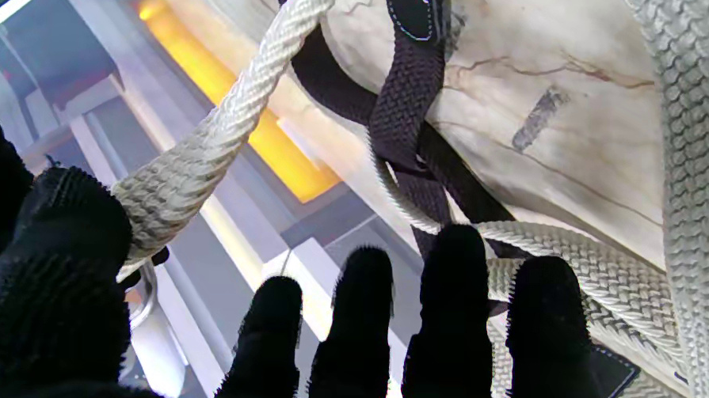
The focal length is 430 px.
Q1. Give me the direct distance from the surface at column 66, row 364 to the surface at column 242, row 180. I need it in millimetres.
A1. It's about 562 mm.

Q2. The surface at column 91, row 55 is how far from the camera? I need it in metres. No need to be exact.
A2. It's about 0.81 m away.

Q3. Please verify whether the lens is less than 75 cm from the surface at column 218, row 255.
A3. Yep.

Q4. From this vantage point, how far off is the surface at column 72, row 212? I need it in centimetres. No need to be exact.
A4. The camera is 8 cm from the surface at column 72, row 212.

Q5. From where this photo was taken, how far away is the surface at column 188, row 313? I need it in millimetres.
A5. 492 mm from the camera.

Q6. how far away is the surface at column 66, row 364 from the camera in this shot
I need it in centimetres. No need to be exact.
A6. Close to 6 cm.

